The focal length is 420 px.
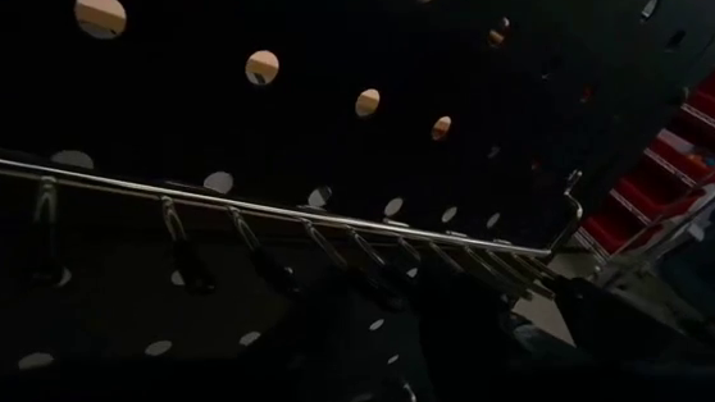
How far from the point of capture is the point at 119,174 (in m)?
0.08

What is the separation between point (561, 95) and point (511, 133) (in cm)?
2.1

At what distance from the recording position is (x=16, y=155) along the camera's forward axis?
0.237 ft

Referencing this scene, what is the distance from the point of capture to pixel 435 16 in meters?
0.09

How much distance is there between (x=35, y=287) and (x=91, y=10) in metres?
0.06

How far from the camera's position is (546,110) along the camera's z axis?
0.14 meters

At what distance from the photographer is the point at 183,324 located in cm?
11.7

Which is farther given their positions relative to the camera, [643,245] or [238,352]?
[643,245]

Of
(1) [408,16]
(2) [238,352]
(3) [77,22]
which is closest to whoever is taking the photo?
(3) [77,22]

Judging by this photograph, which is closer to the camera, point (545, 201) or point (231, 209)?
point (231, 209)

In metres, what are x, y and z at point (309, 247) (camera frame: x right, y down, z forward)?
(-0.015, 0.014, 0.125)

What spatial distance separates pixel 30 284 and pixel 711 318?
3509 mm

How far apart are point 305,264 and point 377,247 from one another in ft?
0.09

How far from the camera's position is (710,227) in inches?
113.78

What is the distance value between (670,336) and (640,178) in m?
3.45

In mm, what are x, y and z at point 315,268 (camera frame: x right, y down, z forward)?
(-13, 22, 133)

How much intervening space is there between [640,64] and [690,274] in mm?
3475

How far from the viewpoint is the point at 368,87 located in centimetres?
9.8

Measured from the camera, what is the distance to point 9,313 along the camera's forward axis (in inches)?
3.50

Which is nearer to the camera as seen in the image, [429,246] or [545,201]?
[429,246]

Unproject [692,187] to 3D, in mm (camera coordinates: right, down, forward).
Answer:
(2310, -91, 2873)

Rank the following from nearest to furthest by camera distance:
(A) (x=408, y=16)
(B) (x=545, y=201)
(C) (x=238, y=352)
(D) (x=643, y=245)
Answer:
1. (A) (x=408, y=16)
2. (C) (x=238, y=352)
3. (B) (x=545, y=201)
4. (D) (x=643, y=245)

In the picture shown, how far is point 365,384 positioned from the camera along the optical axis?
0.19 m
